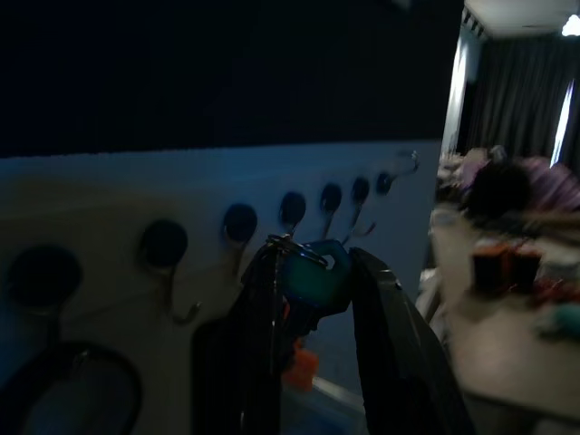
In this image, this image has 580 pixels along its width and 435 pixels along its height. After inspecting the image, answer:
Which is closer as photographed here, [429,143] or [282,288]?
[282,288]

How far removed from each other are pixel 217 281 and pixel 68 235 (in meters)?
0.074

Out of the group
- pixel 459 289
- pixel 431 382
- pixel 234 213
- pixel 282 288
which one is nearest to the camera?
pixel 431 382

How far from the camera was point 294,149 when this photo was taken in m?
0.205

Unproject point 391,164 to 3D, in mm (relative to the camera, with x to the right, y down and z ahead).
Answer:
(82, -44, 309)

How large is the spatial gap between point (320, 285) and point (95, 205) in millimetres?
84

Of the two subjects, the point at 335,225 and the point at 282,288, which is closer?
the point at 282,288

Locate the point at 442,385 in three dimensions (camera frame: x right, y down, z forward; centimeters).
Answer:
(2.7, 3.0, 6.7)

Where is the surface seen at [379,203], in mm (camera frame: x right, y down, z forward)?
(71, -11, 304)

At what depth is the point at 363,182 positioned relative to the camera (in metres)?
0.276

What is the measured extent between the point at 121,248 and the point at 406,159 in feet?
0.861

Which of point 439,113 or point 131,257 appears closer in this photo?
point 131,257

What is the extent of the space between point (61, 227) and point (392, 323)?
109mm

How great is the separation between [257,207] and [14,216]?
4.05 inches

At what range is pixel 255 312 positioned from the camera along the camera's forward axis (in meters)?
0.082

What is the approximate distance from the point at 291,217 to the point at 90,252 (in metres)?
0.110

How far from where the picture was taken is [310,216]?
0.229 meters

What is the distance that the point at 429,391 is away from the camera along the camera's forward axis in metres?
0.065

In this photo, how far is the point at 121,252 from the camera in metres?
0.140

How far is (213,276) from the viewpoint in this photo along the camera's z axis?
0.180 metres

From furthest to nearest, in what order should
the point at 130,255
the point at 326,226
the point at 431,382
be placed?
the point at 326,226
the point at 130,255
the point at 431,382

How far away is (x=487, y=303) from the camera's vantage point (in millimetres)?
750

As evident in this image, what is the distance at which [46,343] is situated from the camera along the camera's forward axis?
128 mm
